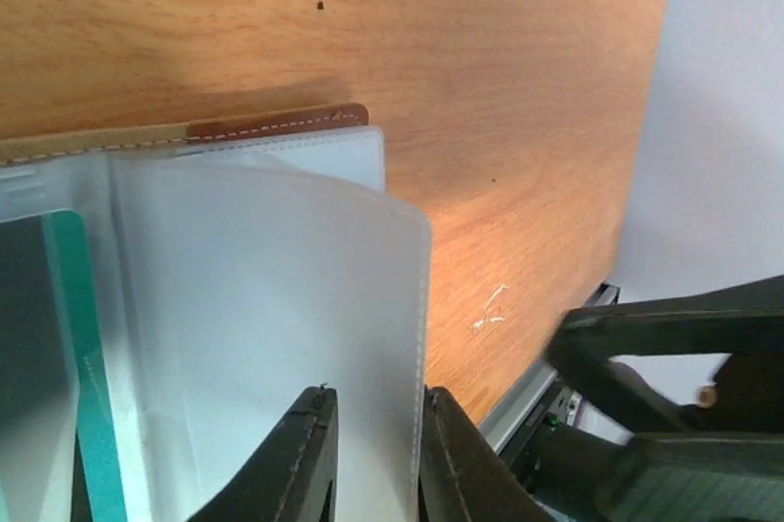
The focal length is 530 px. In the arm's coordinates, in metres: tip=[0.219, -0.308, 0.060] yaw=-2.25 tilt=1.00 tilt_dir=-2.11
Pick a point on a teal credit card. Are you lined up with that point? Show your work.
Teal credit card: pixel (33, 476)
Spot straight below the gripper: (376, 416)
Offset right in the image ≈ -0.040 m
Offset up in the image ≈ -0.006 m
Image right, in the arm's axes = (cos(yaw), sin(yaw)) = (cos(-2.25), sin(-2.25)) = (-0.628, -0.778)
Image up, in the arm's axes = (-sin(yaw), cos(yaw)) = (0.778, -0.628)
Move = offset right × image right + offset up × image up = -0.040 × (-0.628, -0.778) + (-0.006) × (0.778, -0.628) = (0.020, 0.035) m
Target = tip + move = (0.219, -0.308) + (0.020, 0.035) = (0.239, -0.273) m
Distance to move = √(0.020² + 0.035²) = 0.040 m
Lined up (within 0.02 m)? 0.040 ≥ 0.02, so no
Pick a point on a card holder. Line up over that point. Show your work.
Card holder: pixel (261, 272)
Spot straight below the gripper: (376, 416)
Offset right in the image ≈ -0.001 m
Offset up in the image ≈ 0.022 m
Image right, in the arm's axes = (cos(yaw), sin(yaw)) = (cos(-2.25), sin(-2.25)) = (-0.628, -0.778)
Image up, in the arm's axes = (-sin(yaw), cos(yaw)) = (0.778, -0.628)
Move = offset right × image right + offset up × image up = -0.001 × (-0.628, -0.778) + 0.022 × (0.778, -0.628) = (0.018, -0.013) m
Target = tip + move = (0.219, -0.308) + (0.018, -0.013) = (0.237, -0.321) m
Distance to move = √(0.018² + (-0.013)²) = 0.022 m
Lined up to begin with (within 0.02 m)? 0.022 ≥ 0.02, so no
